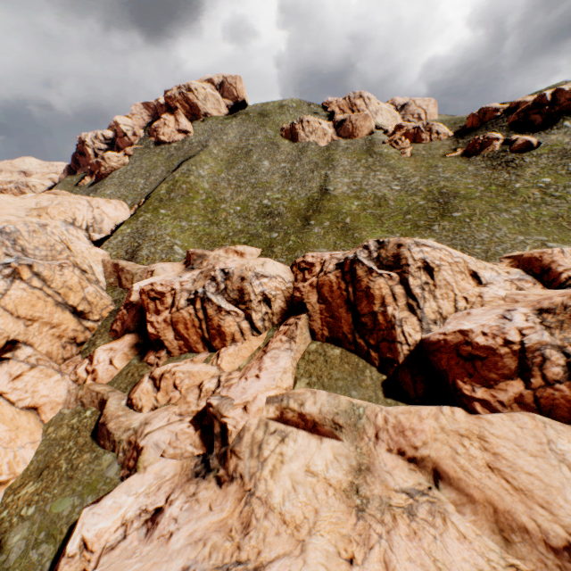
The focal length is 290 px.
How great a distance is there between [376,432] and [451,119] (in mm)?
91734

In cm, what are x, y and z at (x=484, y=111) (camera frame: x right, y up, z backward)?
(4289, 3752, -6141)

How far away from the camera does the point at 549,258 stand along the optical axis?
25766mm

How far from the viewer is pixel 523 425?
16.1 m

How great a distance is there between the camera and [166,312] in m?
30.9

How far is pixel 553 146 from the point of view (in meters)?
45.8

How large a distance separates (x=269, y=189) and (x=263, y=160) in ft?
48.0

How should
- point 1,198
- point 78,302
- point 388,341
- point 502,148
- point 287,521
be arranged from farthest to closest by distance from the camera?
point 502,148 > point 1,198 > point 78,302 > point 388,341 > point 287,521

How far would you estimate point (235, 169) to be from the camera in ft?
227

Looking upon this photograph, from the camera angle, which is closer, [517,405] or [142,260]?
[517,405]

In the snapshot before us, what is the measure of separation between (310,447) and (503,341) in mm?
14348

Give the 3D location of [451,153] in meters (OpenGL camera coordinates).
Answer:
(33.91, 26.82, -58.19)

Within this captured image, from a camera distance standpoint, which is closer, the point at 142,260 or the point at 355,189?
the point at 142,260

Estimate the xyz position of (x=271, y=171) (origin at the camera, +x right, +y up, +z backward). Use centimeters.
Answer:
(-325, 2672, -6706)

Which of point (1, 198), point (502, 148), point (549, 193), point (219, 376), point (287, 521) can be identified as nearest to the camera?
point (287, 521)

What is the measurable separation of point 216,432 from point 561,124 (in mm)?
69913

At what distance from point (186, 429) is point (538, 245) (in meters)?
39.6

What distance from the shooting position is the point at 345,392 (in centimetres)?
2225

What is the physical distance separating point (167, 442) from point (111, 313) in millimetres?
24616

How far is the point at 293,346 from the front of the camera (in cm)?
2648

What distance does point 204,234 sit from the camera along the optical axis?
51.9 meters

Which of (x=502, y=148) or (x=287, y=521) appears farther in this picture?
(x=502, y=148)

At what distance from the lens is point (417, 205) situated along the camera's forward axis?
45.4 metres
